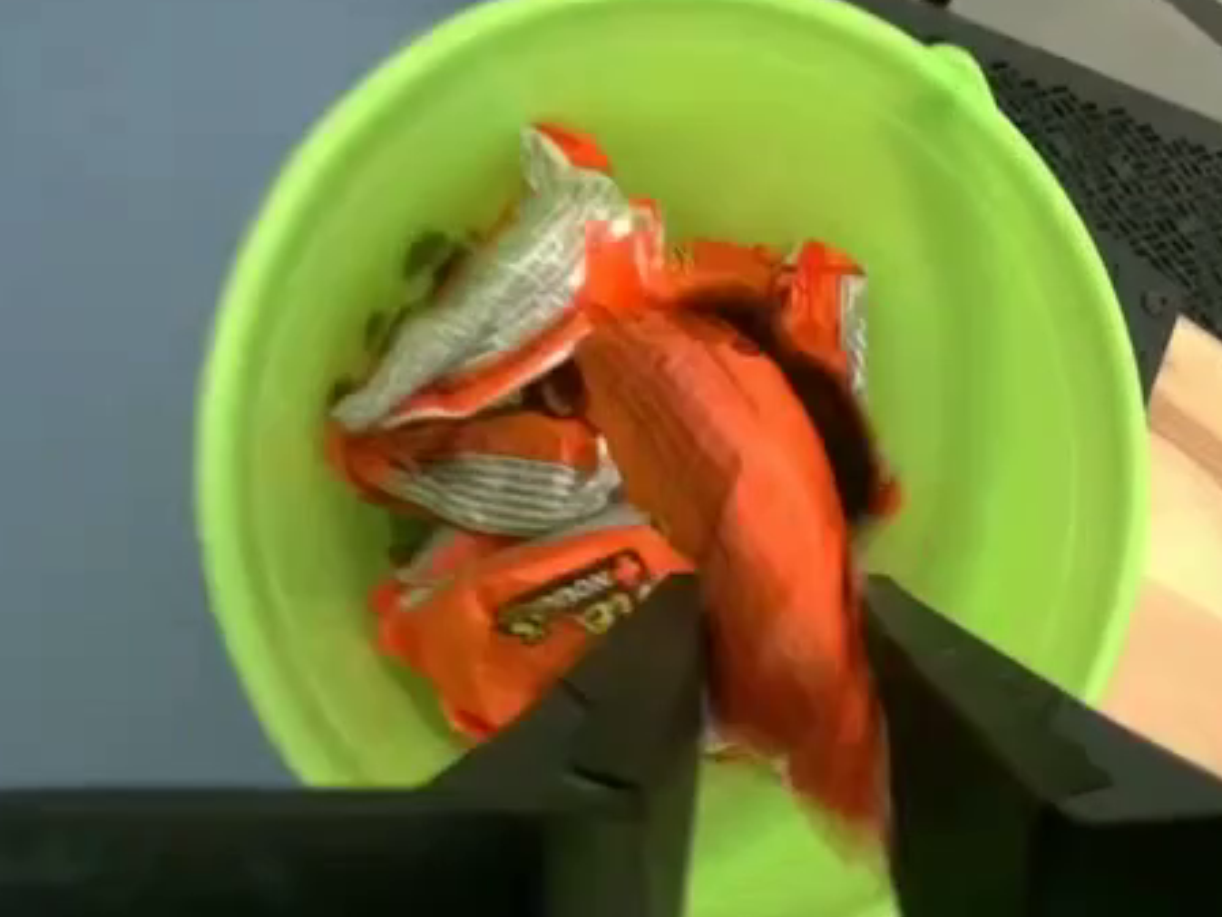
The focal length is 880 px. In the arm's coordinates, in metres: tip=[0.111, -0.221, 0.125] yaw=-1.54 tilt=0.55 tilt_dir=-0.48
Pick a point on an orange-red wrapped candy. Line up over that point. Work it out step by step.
Orange-red wrapped candy: pixel (736, 515)
Spot straight below the gripper: (596, 577)
Offset right in the picture ≈ -0.013 m (measured in the arm's xy plane; from this camera angle, the point appears right of the landing spot)
Offset up in the picture ≈ 0.009 m
Picture right, in the arm's axes = (cos(yaw), sin(yaw)) = (cos(-1.54), sin(-1.54)) = (0.031, -1.000)
Picture up, in the arm's axes = (-sin(yaw), cos(yaw)) = (1.000, 0.031)
Move = offset right × picture right + offset up × picture up = -0.013 × (0.031, -1.000) + 0.009 × (1.000, 0.031) = (0.009, 0.013) m
Target = tip + move = (0.111, -0.221) + (0.009, 0.013) = (0.120, -0.208) m
Distance to move = √(0.009² + 0.013²) = 0.016 m
Lined up already (within 0.02 m)? 0.016 < 0.02, so yes
